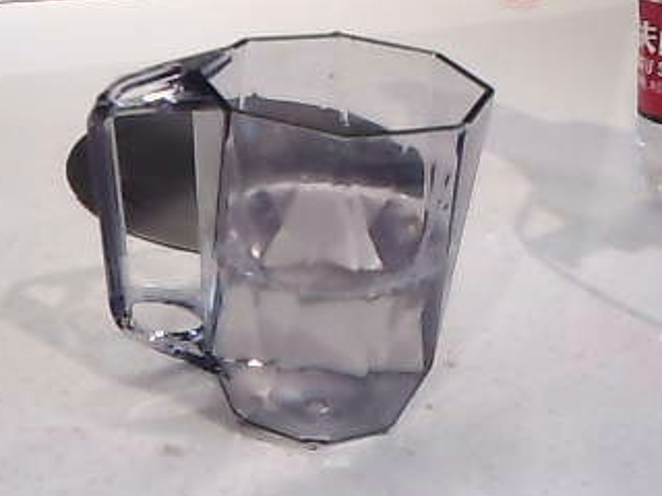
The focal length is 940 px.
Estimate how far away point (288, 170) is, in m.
0.233
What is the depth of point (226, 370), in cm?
27.3
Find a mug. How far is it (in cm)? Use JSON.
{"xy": [311, 238], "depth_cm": 24.4}
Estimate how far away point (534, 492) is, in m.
0.264
